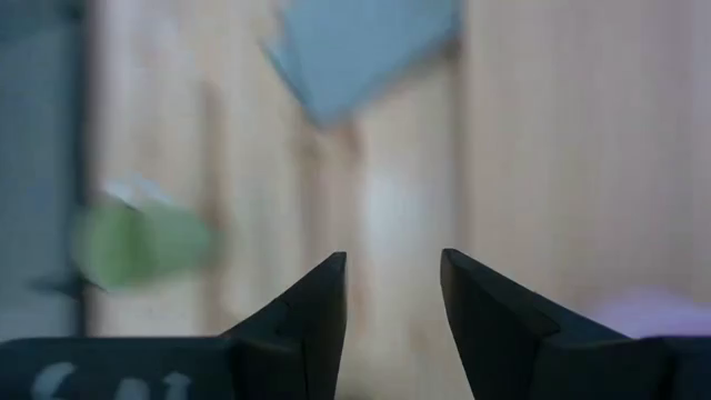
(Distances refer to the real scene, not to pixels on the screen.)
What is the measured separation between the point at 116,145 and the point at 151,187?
0.09 meters

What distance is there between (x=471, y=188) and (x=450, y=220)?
0.04m

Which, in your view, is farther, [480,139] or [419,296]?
[419,296]

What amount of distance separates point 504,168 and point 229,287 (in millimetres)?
319

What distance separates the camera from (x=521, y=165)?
0.875ft

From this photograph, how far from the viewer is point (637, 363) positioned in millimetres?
40

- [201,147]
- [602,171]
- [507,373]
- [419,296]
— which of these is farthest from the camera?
[201,147]

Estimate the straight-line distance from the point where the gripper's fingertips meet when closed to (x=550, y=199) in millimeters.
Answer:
199

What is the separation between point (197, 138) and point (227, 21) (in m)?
0.14

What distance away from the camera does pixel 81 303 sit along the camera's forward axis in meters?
0.48

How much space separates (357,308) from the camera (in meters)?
0.36

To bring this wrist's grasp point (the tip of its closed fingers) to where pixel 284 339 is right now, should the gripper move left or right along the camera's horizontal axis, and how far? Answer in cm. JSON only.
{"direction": "left", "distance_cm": 2.2}

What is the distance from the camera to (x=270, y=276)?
15.46 inches

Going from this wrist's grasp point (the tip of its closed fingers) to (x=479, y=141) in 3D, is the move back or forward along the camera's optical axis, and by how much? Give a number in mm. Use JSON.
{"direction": "forward", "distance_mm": 168}

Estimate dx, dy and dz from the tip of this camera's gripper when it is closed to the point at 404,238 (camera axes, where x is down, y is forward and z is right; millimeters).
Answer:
(14, 234, 33)

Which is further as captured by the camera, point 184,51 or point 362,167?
point 184,51

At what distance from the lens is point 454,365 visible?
324mm

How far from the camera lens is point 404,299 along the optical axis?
13.44 inches

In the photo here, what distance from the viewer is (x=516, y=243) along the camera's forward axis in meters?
0.27

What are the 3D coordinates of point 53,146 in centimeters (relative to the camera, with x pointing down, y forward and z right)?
(-8.4, 52.3, -44.9)

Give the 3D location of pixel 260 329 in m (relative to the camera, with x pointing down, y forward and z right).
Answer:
(0.021, 0.061, -0.017)

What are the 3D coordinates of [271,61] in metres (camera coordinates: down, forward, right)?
(-0.159, 0.402, -0.098)

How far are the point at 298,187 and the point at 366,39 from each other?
163mm

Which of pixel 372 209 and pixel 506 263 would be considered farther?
pixel 372 209

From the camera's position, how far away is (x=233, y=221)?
0.41 metres

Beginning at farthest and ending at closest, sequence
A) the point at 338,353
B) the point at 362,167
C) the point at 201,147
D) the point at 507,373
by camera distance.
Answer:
the point at 201,147, the point at 362,167, the point at 338,353, the point at 507,373

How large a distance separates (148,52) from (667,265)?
1.921 ft
